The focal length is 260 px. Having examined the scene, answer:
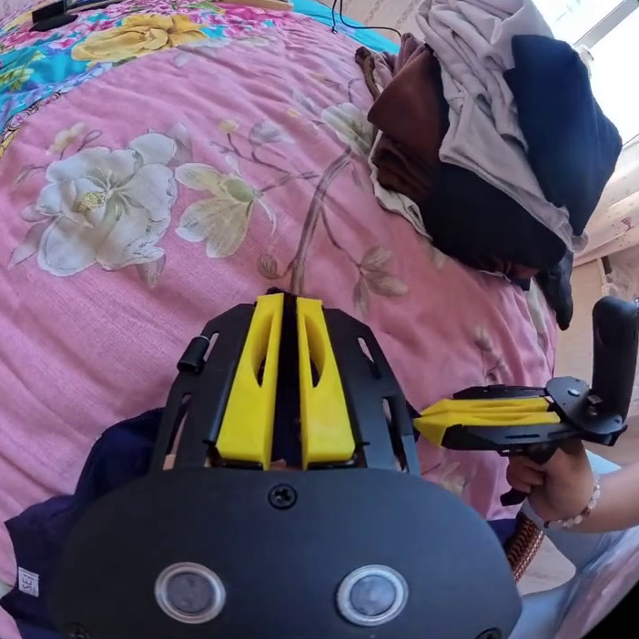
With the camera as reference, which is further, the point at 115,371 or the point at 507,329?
the point at 507,329

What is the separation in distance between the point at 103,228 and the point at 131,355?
8.0 cm

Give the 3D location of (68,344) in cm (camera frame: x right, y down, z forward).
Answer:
(-14.1, 1.9, 10.2)

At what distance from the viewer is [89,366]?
10.7cm

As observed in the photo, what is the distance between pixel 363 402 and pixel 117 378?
13.3cm

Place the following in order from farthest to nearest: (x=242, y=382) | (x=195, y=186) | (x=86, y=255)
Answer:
(x=195, y=186)
(x=86, y=255)
(x=242, y=382)

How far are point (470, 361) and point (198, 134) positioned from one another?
1.067 ft

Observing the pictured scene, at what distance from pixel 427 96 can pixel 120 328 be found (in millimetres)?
325

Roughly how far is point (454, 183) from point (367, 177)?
90 mm

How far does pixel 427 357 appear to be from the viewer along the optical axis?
21.9 cm

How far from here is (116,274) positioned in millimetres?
119

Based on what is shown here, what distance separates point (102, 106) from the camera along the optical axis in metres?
0.116

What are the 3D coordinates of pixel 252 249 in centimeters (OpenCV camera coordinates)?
(-4.4, -4.6, 16.1)

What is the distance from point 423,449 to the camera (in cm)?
20.3

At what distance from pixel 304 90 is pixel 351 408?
31.6 centimetres

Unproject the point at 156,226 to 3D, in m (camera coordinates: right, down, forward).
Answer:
(-0.101, -0.056, 0.131)

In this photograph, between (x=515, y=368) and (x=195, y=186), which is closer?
(x=195, y=186)

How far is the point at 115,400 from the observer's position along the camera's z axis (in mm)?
113

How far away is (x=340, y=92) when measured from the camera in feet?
0.788

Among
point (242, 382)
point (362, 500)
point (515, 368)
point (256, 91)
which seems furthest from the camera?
point (515, 368)

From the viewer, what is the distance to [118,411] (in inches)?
4.48

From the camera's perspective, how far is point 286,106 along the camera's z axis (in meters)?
0.198
